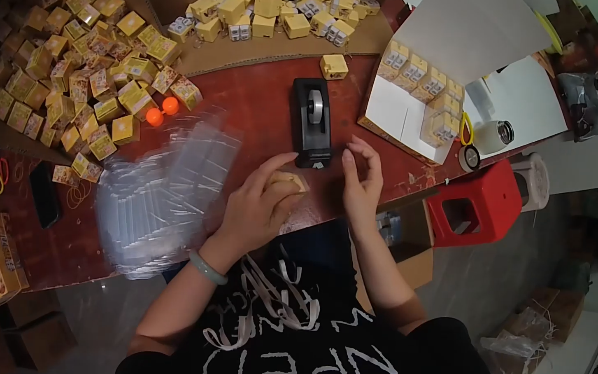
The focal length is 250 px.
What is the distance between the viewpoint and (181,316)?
29.7 cm

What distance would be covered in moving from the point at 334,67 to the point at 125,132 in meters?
0.417

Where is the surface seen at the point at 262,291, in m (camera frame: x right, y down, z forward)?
(-0.058, 0.170, 0.381)

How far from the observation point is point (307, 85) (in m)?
0.410

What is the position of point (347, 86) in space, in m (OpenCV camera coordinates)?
(0.103, -0.212, 0.495)

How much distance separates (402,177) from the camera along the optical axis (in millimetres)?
494

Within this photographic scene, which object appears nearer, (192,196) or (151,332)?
(151,332)

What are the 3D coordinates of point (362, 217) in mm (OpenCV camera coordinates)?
(92, 43, 356)

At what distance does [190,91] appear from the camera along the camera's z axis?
1.298 ft

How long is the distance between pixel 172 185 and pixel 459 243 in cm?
110.6

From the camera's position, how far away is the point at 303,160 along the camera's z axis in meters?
0.449

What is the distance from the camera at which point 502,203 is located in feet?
2.506

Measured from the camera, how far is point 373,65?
1.705ft

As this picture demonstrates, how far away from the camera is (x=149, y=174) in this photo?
39.0 centimetres

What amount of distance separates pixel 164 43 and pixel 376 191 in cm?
45.1

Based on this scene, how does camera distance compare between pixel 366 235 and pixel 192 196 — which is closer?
pixel 366 235

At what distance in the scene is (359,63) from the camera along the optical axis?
509 mm

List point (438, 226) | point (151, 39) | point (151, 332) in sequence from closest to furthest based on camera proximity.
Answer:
1. point (151, 332)
2. point (151, 39)
3. point (438, 226)

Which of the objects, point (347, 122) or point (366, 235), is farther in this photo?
point (347, 122)

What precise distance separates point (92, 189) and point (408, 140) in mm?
660

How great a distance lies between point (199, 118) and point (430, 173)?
49.1 centimetres

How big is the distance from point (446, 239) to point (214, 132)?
3.496 ft

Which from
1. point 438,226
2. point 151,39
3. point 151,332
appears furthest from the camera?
point 438,226
